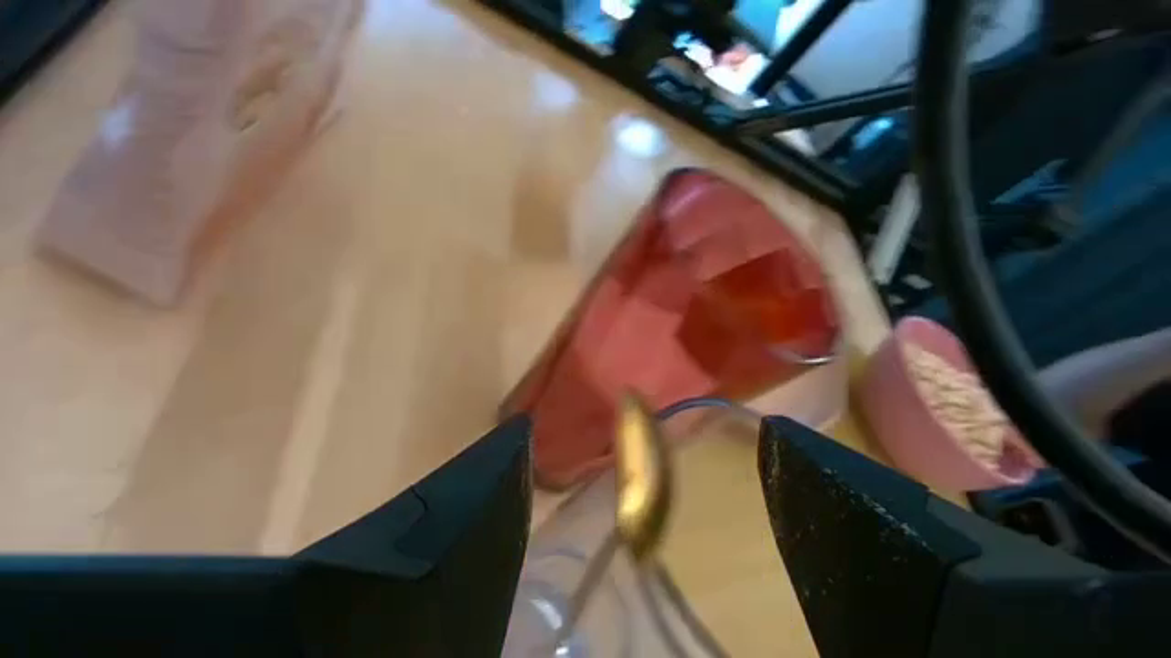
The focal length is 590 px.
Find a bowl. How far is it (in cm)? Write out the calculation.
Pixel: (928, 454)
Edge pixels: (885, 342), (984, 489)
Apparent span = sqrt((984 - 885)^2 + (489 - 342)^2) = 177 px
Physical span ≈ 13.5 cm
Distance = focal length * physical span / apparent span = 590 * 13.5 / 177 = 45.0 cm
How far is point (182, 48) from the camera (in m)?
0.170
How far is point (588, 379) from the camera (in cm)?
23.9
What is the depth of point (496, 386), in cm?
32.9
